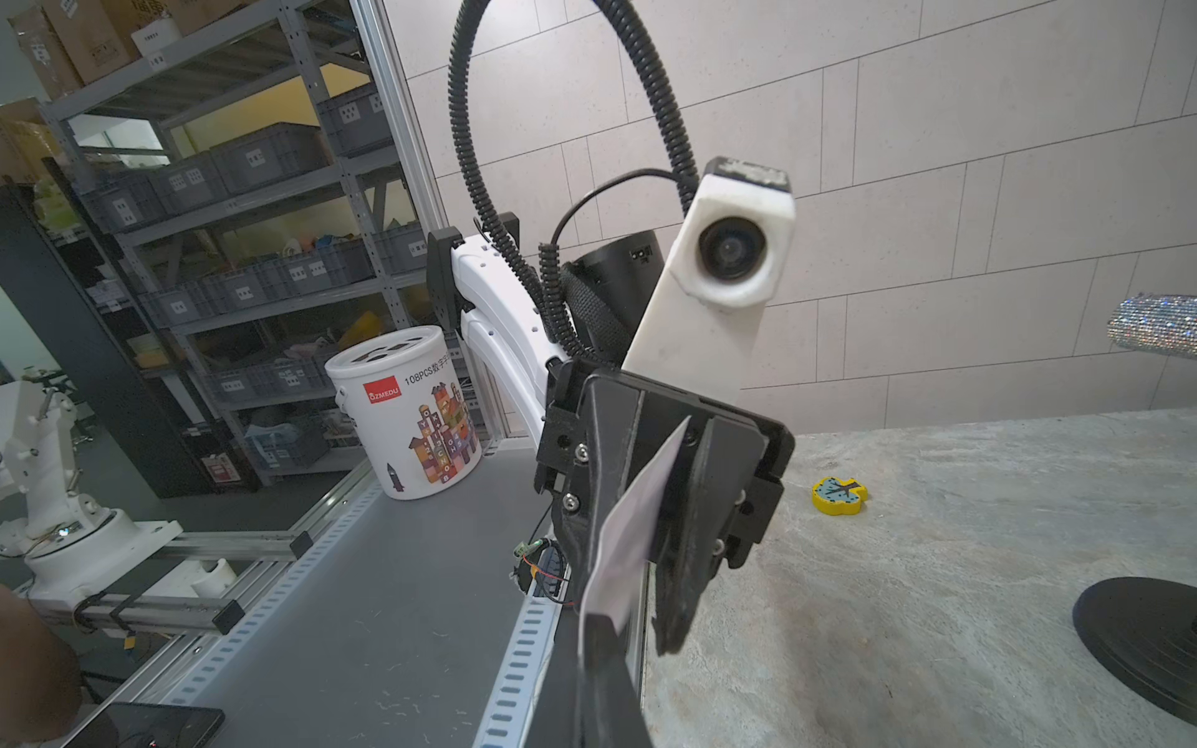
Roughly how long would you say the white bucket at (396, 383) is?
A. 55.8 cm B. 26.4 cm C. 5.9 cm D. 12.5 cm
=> B. 26.4 cm
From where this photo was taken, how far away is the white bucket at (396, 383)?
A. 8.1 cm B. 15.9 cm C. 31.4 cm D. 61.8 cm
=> D. 61.8 cm
